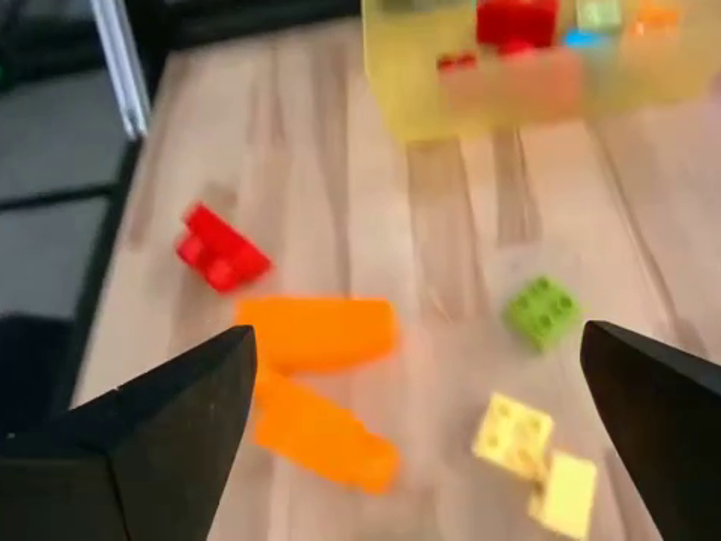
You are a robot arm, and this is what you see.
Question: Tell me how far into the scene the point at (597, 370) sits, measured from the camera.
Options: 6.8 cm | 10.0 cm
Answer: 10.0 cm

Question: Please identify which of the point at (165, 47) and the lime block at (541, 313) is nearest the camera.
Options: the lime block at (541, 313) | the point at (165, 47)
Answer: the lime block at (541, 313)

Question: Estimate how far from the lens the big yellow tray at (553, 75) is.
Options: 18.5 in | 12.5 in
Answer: 12.5 in

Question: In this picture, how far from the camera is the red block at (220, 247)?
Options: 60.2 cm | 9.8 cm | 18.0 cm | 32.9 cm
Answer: 32.9 cm

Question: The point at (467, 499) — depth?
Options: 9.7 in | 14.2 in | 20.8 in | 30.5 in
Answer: 9.7 in

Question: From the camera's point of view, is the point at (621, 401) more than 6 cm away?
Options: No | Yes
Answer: Yes

